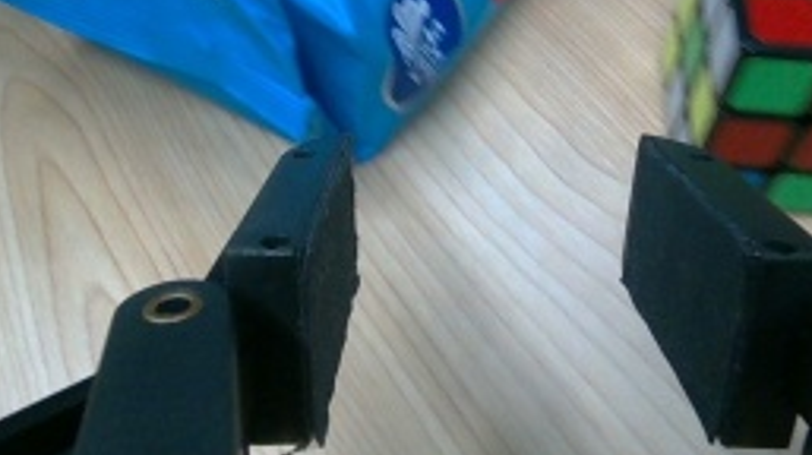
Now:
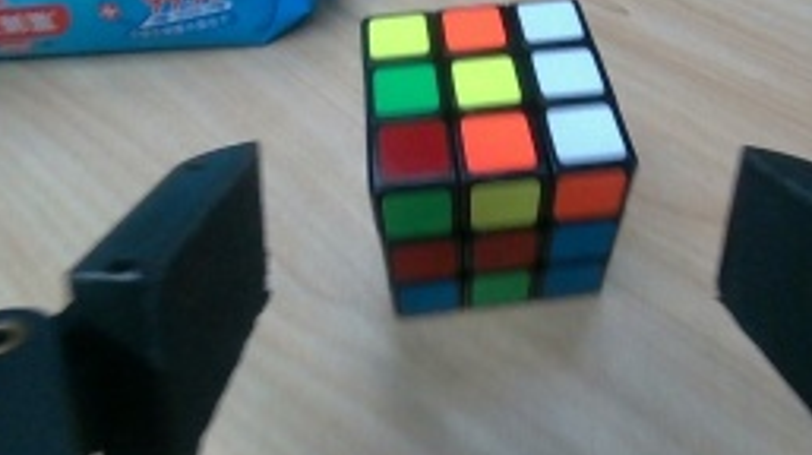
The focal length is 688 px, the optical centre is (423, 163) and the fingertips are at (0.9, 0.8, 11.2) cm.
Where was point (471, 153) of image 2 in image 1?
out of view
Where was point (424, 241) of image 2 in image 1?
[763, 119]
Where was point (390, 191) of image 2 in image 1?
[755, 54]
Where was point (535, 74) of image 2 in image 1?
out of view
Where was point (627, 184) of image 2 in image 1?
out of view
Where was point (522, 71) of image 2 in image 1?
out of view
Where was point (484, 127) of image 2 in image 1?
out of view
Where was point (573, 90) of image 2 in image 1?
out of view
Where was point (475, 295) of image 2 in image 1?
[776, 197]
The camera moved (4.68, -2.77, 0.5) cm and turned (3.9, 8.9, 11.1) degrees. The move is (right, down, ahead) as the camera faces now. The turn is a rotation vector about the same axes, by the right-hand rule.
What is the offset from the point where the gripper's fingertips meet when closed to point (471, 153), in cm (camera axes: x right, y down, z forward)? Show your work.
Match in image 1: out of view, so can't triangulate
Depth by eye ≈ 14.1 cm
Right of the camera = (x - centre x) · depth / focal length = (471 - 423) · 14.1 / 688 = 1.0 cm
Down from the camera = (y - centre y) · depth / focal length = (153 - 163) · 14.1 / 688 = -0.2 cm
Offset = (right, down, depth) - fingertips = (1.0, -0.2, 14.1) - (0.9, 0.8, 11.2) = (0.1, -1.0, 2.9) cm
Between the fingers? no
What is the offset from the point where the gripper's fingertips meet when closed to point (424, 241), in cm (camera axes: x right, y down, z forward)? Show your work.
Match in image 1: (763, 119)
Lens distortion: small
Corrected for the turn = (763, 119) rotated by (-3.9, -8.9, -11.1) degrees = (629, 116)
Disparity in x = 629 - 424 = 205 px
Pixels from centre = 629 - 423 = 206 px
Depth = (focal length · move right - pixels from centre · move ahead) / disparity = (688 · 4.68 - 206 · 0.5) / 205 = (3219.84 - 103) / 205 = 3116.84 / 205 = 15.2 cm
Right of the camera = (x - centre x) · depth / focal length = (424 - 423) · 15.2 / 688 = 0.0 cm
Down from the camera = (y - centre y) · depth / focal length = (241 - 163) · 15.2 / 688 = 1.7 cm
Offset = (right, down, depth) - fingertips = (0.0, 1.7, 15.2) - (0.9, 0.8, 11.2) = (-0.9, 0.9, 4.0) cm
Between the fingers? no
